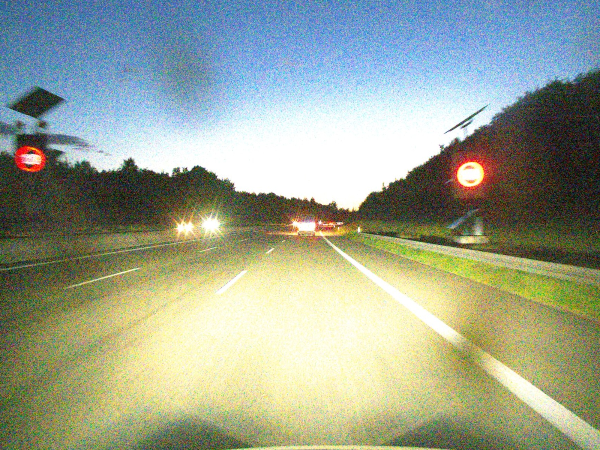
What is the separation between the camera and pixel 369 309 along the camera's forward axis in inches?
433

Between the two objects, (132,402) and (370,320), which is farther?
(370,320)

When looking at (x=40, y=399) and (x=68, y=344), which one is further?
(x=68, y=344)

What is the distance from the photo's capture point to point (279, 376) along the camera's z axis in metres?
6.05

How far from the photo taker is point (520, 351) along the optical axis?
751cm

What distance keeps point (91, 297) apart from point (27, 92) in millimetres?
16193

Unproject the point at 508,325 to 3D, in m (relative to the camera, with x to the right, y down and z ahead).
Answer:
(3.24, 1.49, 9.34)

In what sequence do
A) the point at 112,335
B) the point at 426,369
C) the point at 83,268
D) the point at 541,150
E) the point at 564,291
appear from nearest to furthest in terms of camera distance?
the point at 426,369 → the point at 112,335 → the point at 564,291 → the point at 83,268 → the point at 541,150

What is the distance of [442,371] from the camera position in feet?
21.0

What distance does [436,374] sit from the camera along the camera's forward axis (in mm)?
6192

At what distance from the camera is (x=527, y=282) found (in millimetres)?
14644

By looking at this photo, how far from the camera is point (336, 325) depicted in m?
9.09

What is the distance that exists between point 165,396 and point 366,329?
13.1ft

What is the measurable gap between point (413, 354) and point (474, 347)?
3.15ft

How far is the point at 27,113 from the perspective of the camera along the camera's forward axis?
2656 cm

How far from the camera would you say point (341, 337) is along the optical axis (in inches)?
326

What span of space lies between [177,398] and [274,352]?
195 cm

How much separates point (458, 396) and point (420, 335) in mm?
2887

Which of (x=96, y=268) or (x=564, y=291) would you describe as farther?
(x=96, y=268)

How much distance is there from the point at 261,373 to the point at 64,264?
16.8 metres

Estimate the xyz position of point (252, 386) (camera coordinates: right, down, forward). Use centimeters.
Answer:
(-45, 147, 582)

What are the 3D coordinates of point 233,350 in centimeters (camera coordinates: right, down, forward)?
(-81, 144, 736)

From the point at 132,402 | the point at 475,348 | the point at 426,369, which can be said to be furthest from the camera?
the point at 475,348
